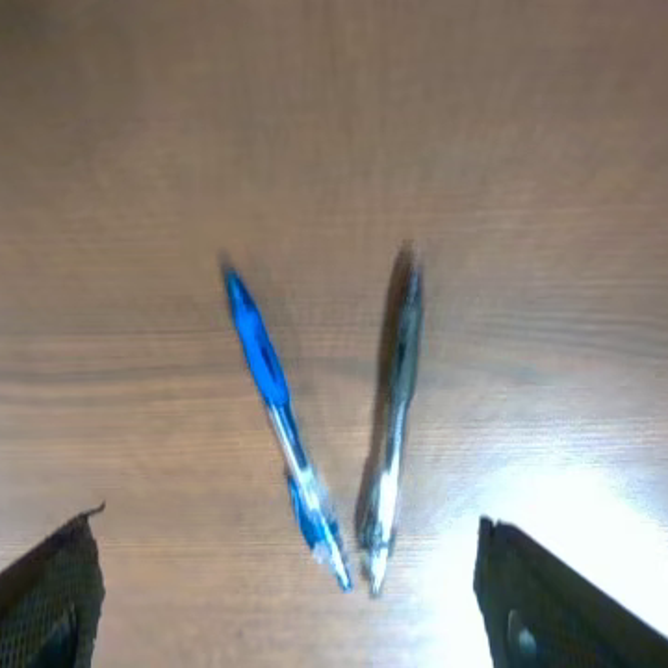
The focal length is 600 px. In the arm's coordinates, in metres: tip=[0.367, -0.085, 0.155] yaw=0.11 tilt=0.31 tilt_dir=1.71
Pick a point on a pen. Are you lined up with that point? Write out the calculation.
Pen: at (308, 494)
Going straight down, the gripper lands at: (298, 370)
Gap right in the image ≈ 0.004 m
Gap up in the image ≈ -0.053 m
Image right, in the arm's axes = (cos(yaw), sin(yaw)) = (cos(0.11), sin(0.11)) = (0.994, 0.110)
Image up, in the arm's axes = (-sin(yaw), cos(yaw)) = (-0.110, 0.994)
Move = gap right × image right + gap up × image up = 0.004 × (0.994, 0.110) + (-0.053) × (-0.110, 0.994) = (0.010, -0.052) m
Goal = tip + move = (0.367, -0.085) + (0.010, -0.052) = (0.377, -0.137) m
Distance to move = √(0.010² + (-0.052)²) = 0.053 m
Lined up (within 0.02 m)? 0.053 ≥ 0.02, so no
